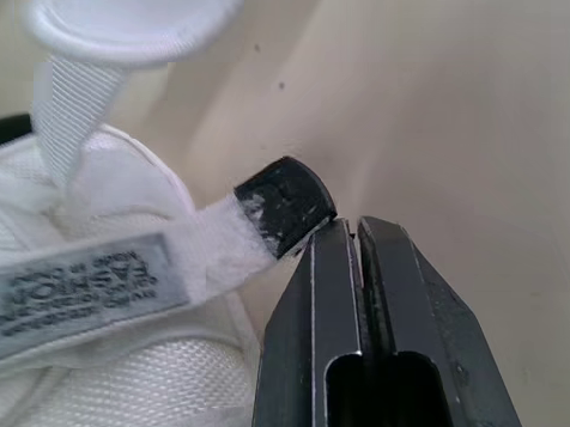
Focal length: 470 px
Question: Is pixel (266, 141) nearer the camera than pixel (58, 311) is?
Answer: no

Question: Can you tell me which is farther away, pixel (113, 136) or pixel (545, 296)?
Answer: pixel (113, 136)

Question: Check whether the distance from the camera to pixel (180, 280) exceeds 4.3 cm.
Answer: yes

Question: Distance of pixel (244, 225) relative to pixel (422, 96)?
Answer: 5.8 cm

Question: How far from the camera would you say pixel (244, 225) is?
Answer: 10.6 cm

Question: I'd like the distance from the camera to pixel (422, 96).
Answer: 11.9 cm

Question: Estimate how far pixel (113, 136) lies from pixel (180, 280) in the physical scene.
Answer: 6.7 cm

